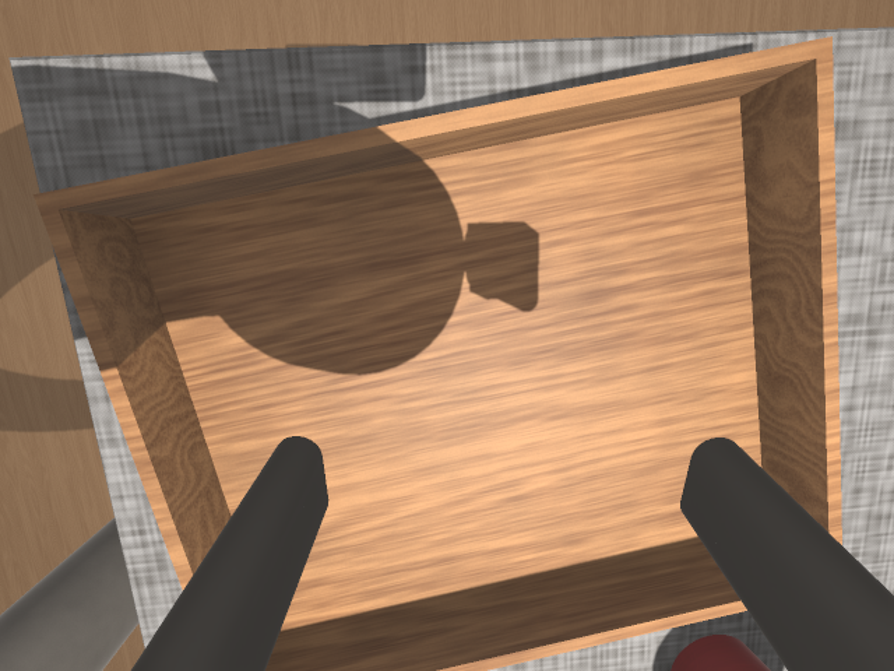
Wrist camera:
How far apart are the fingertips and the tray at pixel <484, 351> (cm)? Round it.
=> 11
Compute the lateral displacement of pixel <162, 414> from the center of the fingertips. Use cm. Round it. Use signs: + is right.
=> -13
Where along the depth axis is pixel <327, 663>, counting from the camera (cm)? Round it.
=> 20
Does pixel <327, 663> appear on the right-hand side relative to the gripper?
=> no
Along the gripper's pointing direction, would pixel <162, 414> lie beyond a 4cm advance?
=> yes
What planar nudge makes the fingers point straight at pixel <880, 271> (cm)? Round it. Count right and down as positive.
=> 20, -1
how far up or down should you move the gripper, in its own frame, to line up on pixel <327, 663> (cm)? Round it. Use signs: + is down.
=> 16
